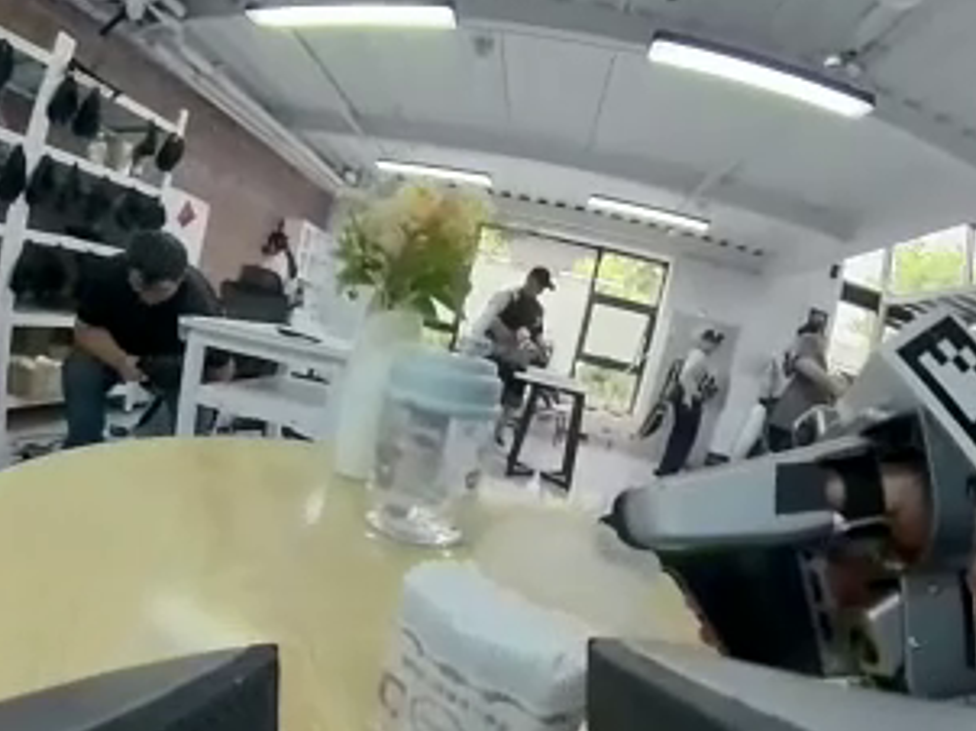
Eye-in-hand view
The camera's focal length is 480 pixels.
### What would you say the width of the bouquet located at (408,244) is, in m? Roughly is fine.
0.12 m

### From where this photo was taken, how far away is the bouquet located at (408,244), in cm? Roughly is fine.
41 cm

